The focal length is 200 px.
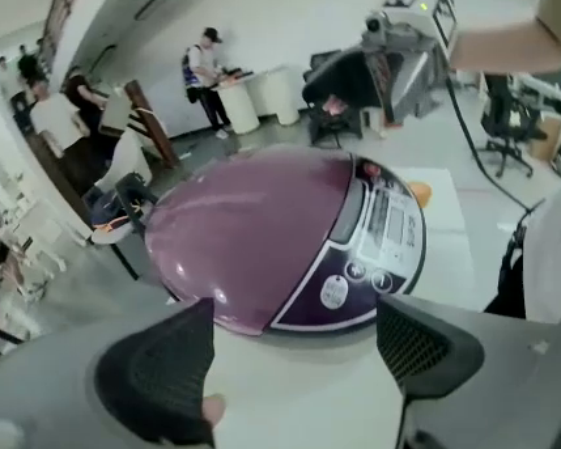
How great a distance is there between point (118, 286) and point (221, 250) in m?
1.700

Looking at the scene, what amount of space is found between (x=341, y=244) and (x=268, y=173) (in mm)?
108

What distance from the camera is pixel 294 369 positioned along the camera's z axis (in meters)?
0.271

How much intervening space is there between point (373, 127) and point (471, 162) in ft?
4.031

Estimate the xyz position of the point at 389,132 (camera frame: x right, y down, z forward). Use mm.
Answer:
(1399, -1162, 2152)

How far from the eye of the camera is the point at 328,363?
10.42 inches

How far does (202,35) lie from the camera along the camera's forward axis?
6.431ft

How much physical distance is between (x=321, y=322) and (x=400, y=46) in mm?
265

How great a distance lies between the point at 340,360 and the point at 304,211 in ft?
0.808

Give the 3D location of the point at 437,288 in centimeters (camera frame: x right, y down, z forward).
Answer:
(26.8, 11.9, 28.1)

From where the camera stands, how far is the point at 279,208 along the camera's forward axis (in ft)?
0.568

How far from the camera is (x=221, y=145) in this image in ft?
8.635

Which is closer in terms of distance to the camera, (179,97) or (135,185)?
(135,185)

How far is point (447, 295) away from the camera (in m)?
0.266

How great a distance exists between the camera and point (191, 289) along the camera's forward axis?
157 millimetres

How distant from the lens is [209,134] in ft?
10.477

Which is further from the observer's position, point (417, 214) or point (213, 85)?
point (213, 85)

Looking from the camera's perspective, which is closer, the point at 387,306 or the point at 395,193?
the point at 387,306

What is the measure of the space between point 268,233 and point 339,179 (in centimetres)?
9.1

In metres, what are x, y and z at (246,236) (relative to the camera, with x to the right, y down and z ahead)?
(-0.028, 0.010, 0.164)

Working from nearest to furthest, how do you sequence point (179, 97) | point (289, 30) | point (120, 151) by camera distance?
point (120, 151)
point (289, 30)
point (179, 97)

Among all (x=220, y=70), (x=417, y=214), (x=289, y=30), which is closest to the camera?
(x=417, y=214)

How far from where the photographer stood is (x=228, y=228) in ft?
0.564
